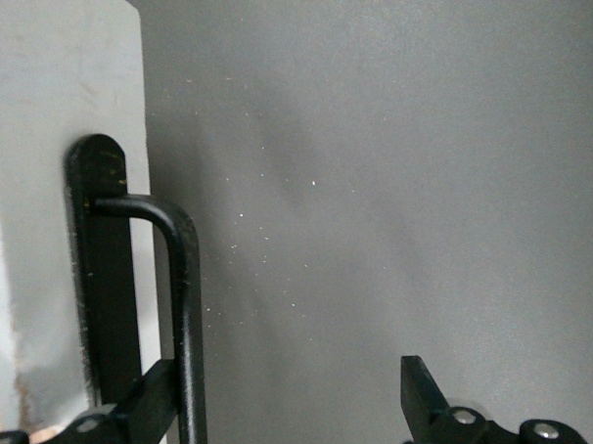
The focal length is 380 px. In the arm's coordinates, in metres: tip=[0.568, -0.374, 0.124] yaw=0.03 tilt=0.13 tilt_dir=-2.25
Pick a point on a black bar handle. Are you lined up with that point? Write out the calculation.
Black bar handle: pixel (186, 293)
Where the gripper would land: (317, 287)
Offset right in the image ≈ -0.032 m
Offset up in the image ≈ 0.049 m
Image right, in the arm's axes = (cos(yaw), sin(yaw)) = (cos(0.03), sin(0.03)) = (1.000, 0.030)
Image up, in the arm's axes = (-sin(yaw), cos(yaw)) = (-0.030, 1.000)
Move = offset right · image right + offset up · image up = -0.032 · (1.000, 0.030) + 0.049 · (-0.030, 1.000) = (-0.033, 0.048) m
Target = tip + move = (0.568, -0.374) + (-0.033, 0.048) = (0.535, -0.326) m
Length of the move = √((-0.033)² + 0.048²) = 0.058 m
Lined up (within 0.02 m)? 0.058 ≥ 0.02, so no
